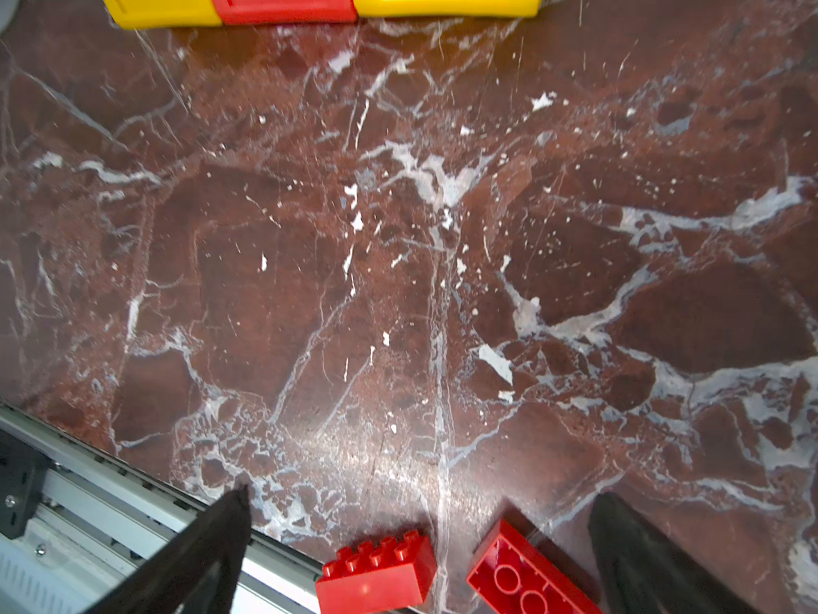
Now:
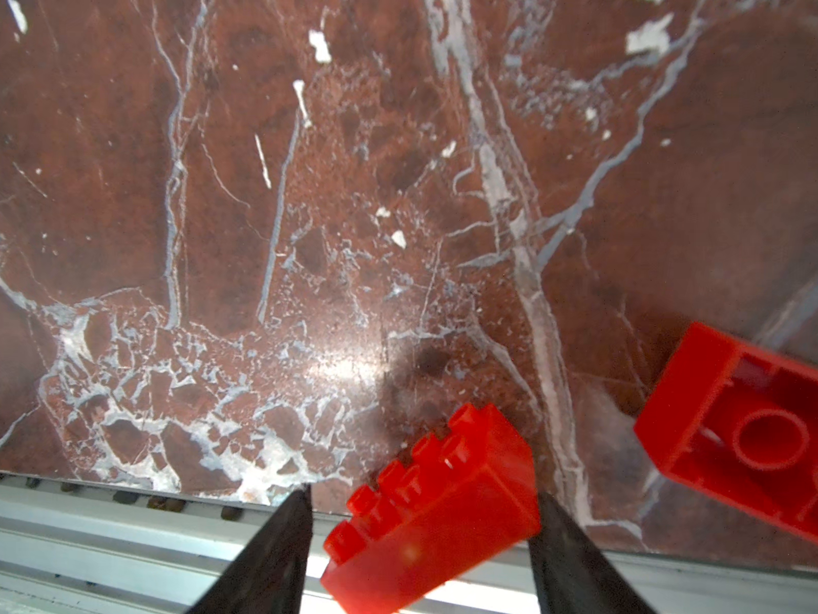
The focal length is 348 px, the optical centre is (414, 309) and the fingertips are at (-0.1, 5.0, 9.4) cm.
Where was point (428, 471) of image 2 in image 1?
[386, 554]
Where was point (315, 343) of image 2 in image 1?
[339, 460]
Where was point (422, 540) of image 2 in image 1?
[371, 586]
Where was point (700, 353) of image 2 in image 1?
[496, 533]
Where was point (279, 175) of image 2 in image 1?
[351, 378]
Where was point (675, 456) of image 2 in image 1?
[471, 574]
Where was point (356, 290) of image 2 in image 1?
[367, 443]
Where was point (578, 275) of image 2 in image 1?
[464, 477]
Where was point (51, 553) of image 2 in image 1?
[116, 522]
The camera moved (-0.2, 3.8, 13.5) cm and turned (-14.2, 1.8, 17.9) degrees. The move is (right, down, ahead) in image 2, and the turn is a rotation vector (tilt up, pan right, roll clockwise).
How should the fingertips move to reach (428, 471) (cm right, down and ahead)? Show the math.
In image 1: (386, 554)
Lens distortion: small, but non-square pixels can throw off triangulation
Depth by eye ≈ 9.1 cm
Right of the camera ≈ 0.4 cm
Down from the camera ≈ 4.0 cm
From the fingertips = (right, down, depth) - fingertips = (0.4, 4.0, 9.1) - (-0.1, 5.0, 9.4) = (0.5, -1.0, -0.3) cm
Between the fingers? maybe
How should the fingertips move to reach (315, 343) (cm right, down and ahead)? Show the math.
In image 1: (339, 460)
Lens distortion: small, but non-square pixels can throw off triangulation
Depth by eye ≈ 12.1 cm
Right of the camera = (x - centre x) · depth / focal length = (315 - 414) · 12.1 / 348 = -3.4 cm
Down from the camera = (y - centre y) · depth / focal length = (343 - 309) · 12.1 / 348 = 1.2 cm
From the fingertips = (right, down, depth) - fingertips = (-3.4, 1.2, 12.1) - (-0.1, 5.0, 9.4) = (-3.3, -3.8, 2.7) cm
Between the fingers? no
